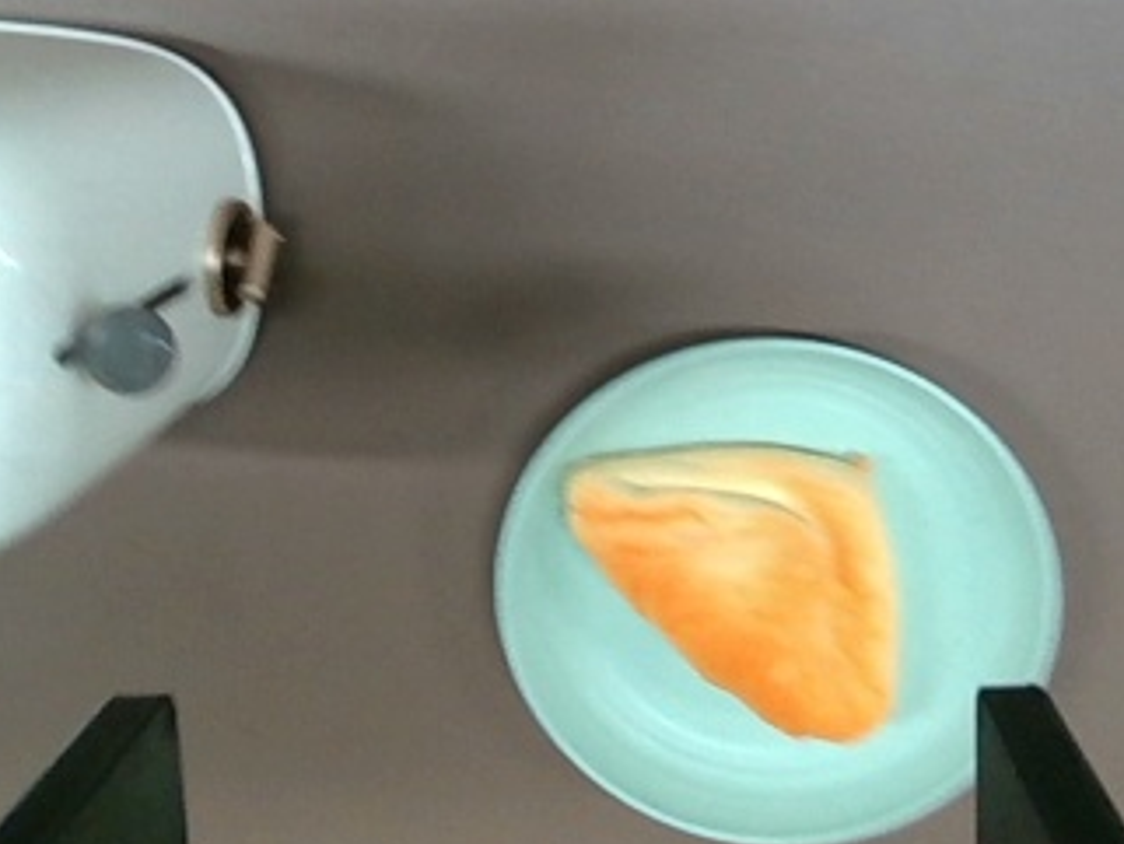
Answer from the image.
<question>Estimate how far the plate seen at (943,695) lies from the small grey toaster button seen at (120,351) in the physical scene.</question>
<answer>32.0 centimeters.</answer>
<question>Determine whether the small grey toaster button seen at (120,351) is narrower than 4 centimeters. Write 1 for yes and 0 for no.</question>
<answer>1</answer>
<question>Which one's nearer, the plate seen at (943,695) or the small grey toaster button seen at (120,351)?</question>
<answer>The small grey toaster button.</answer>
